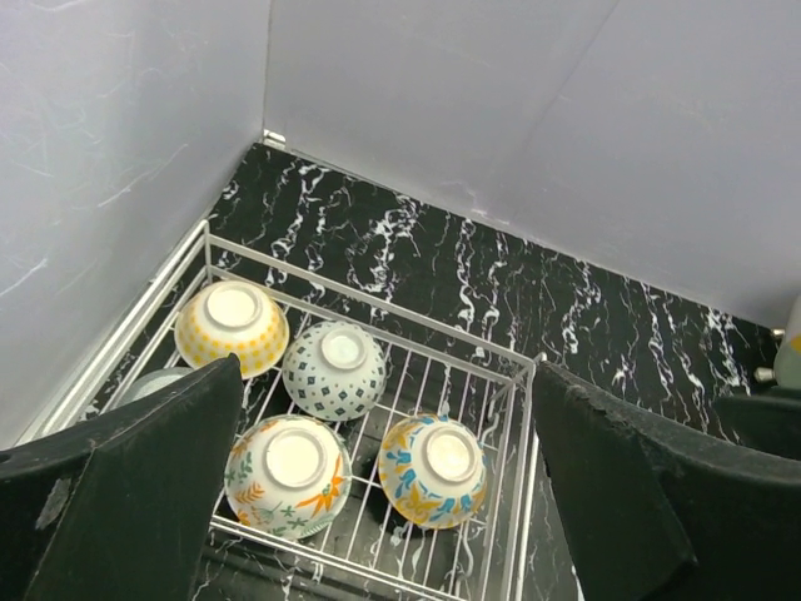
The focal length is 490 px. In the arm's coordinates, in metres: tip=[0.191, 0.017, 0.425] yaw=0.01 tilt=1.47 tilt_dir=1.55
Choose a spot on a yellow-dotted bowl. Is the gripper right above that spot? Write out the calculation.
Yellow-dotted bowl: pixel (232, 316)
Where the gripper would land: (277, 544)
Gap right in the picture ~ -0.076 m
Gap up in the picture ~ 0.202 m
Picture right, in the arm's axes = (cos(yaw), sin(yaw)) = (cos(0.01), sin(0.01)) = (1.000, 0.010)
Picture up, in the arm's axes = (-sin(yaw), cos(yaw)) = (-0.010, 1.000)
Move = gap right * picture right + gap up * picture up = -0.076 * (1.000, 0.010) + 0.202 * (-0.010, 1.000) = (-0.078, 0.201) m
Target = tip + move = (0.191, 0.017) + (-0.078, 0.201) = (0.113, 0.218) m
Distance to move = sqrt((-0.078)**2 + 0.201**2) = 0.216 m
Lined up (within 0.02 m)? 0.216 >= 0.02, so no
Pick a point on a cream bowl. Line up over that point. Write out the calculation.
Cream bowl: pixel (432, 460)
Where the gripper would land: (277, 544)
Gap right in the picture ~ 0.134 m
Gap up in the picture ~ 0.075 m
Picture right, in the arm's axes = (cos(yaw), sin(yaw)) = (cos(0.01), sin(0.01)) = (1.000, 0.010)
Picture up, in the arm's axes = (-sin(yaw), cos(yaw)) = (-0.010, 1.000)
Move = gap right * picture right + gap up * picture up = 0.134 * (1.000, 0.010) + 0.075 * (-0.010, 1.000) = (0.133, 0.076) m
Target = tip + move = (0.191, 0.017) + (0.133, 0.076) = (0.324, 0.093) m
Distance to move = sqrt(0.133**2 + 0.076**2) = 0.153 m
Lined up already (within 0.02 m)? 0.153 >= 0.02, so no
